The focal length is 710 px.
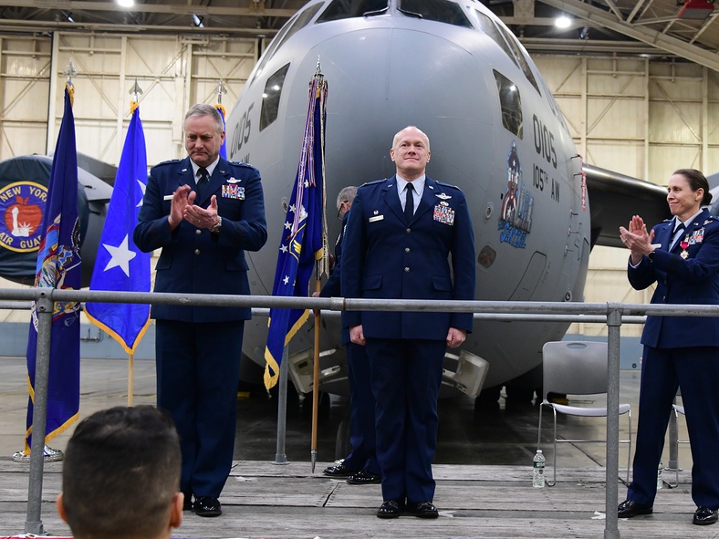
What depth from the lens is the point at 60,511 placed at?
3.81 feet

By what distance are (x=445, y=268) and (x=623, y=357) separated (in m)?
18.7

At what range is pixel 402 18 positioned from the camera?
16.3ft

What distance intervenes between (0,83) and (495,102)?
68.7ft

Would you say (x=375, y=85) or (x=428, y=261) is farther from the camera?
(x=375, y=85)

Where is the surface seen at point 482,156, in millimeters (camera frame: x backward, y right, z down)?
(-4703, 813, -748)

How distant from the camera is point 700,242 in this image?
11.2 ft

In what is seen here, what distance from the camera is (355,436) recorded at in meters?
4.13

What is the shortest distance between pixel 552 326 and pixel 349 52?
3416 mm

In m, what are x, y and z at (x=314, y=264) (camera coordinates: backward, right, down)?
(-4.64, -0.29, -0.03)

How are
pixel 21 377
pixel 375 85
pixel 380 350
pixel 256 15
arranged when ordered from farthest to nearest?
pixel 256 15
pixel 21 377
pixel 375 85
pixel 380 350

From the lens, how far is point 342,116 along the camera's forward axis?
4579mm

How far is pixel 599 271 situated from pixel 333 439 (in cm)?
1658

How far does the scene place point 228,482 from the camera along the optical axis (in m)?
3.80

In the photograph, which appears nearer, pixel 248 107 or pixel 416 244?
pixel 416 244

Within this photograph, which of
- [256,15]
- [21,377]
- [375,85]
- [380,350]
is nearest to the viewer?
[380,350]

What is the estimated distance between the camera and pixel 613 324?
2.73 meters

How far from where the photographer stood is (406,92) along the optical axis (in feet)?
14.6

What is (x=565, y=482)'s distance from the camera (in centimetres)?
395

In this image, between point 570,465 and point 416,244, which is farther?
point 570,465

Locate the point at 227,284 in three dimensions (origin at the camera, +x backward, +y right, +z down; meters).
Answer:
(-3.45, -0.63, 0.07)

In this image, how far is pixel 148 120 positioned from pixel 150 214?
19.2 metres

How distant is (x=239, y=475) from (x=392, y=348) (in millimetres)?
1305
